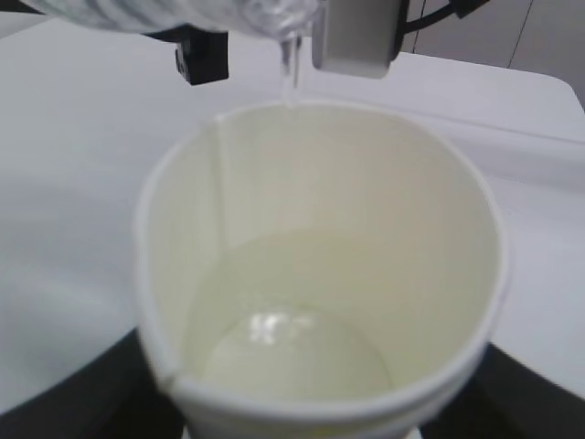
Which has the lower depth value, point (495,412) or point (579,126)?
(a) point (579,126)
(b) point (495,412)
b
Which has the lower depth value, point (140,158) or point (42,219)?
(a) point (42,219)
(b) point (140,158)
a
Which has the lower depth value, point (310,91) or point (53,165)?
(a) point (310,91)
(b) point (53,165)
b
